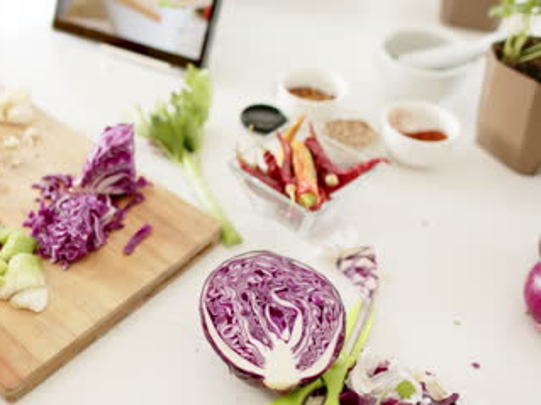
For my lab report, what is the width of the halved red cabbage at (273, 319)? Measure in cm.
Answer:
The halved red cabbage at (273, 319) measures 12.9 centimetres across.
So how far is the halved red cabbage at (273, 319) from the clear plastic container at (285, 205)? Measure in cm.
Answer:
The 3D distance between the halved red cabbage at (273, 319) and the clear plastic container at (285, 205) comes to 20.1 centimetres.
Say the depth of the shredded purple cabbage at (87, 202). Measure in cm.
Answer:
The shredded purple cabbage at (87, 202) has a depth from the camera of 109.8 centimetres.
